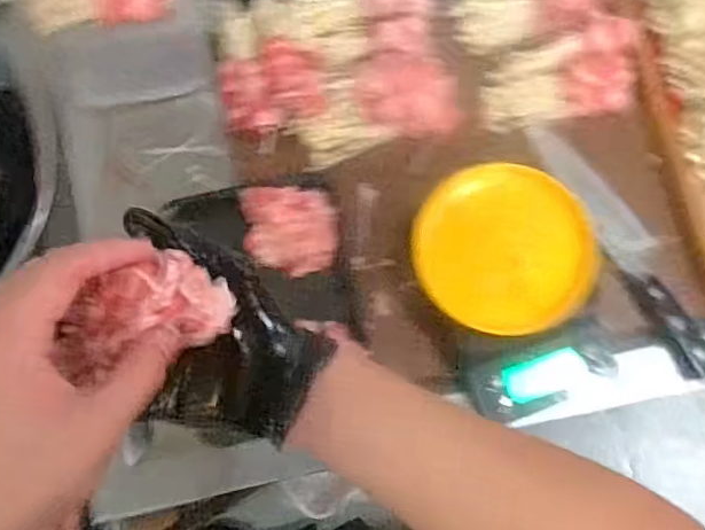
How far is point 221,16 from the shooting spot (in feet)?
2.222

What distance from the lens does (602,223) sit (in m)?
0.662

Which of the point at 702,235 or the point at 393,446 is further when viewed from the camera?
the point at 702,235

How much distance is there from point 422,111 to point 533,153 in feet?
0.362

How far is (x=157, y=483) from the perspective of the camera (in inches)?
23.03

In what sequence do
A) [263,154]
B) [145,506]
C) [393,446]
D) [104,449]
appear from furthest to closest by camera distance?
[263,154]
[145,506]
[393,446]
[104,449]

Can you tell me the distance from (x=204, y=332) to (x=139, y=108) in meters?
0.379

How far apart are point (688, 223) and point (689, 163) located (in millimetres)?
52

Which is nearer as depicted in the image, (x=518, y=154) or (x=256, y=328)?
(x=256, y=328)

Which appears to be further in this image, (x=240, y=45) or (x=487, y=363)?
(x=240, y=45)

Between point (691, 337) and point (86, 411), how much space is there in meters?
0.514

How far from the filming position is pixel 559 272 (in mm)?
578

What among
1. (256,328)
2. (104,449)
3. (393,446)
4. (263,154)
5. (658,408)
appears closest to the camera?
(104,449)

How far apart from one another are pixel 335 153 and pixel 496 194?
0.522 ft

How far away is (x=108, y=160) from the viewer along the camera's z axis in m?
0.624

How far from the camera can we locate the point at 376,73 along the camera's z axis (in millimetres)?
621

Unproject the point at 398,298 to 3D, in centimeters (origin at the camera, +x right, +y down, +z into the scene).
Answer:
(4.0, 3.5, 61.2)

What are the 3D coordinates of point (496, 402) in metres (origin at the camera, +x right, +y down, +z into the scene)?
(0.122, 0.120, 0.571)

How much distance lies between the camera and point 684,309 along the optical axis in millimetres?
618

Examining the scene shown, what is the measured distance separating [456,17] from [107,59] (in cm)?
32.6

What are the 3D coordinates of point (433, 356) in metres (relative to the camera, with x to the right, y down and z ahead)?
(0.070, 0.084, 0.590)

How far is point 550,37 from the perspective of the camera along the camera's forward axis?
64.7 centimetres

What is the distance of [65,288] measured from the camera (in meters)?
0.284
